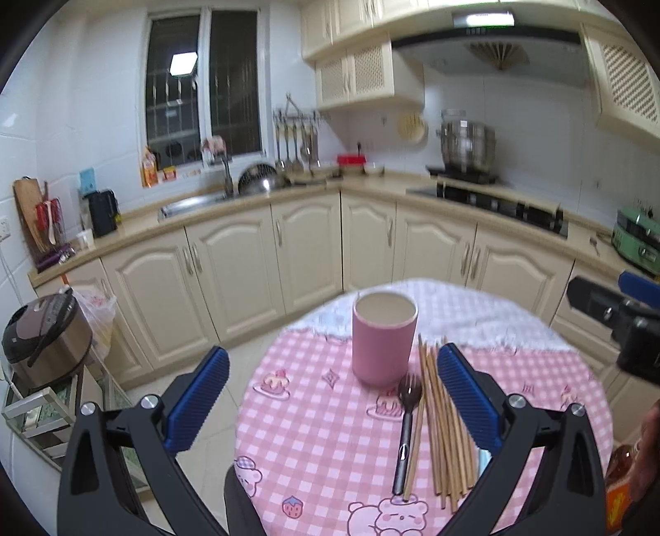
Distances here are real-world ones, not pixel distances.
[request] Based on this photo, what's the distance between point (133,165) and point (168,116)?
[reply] 40 cm
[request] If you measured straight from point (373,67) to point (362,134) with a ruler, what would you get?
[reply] 68 cm
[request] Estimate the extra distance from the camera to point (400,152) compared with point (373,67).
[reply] 48 cm
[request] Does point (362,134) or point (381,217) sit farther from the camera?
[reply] point (362,134)
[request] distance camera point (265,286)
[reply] 133 cm
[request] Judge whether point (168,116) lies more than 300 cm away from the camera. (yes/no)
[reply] no
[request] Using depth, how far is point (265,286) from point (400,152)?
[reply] 129 cm
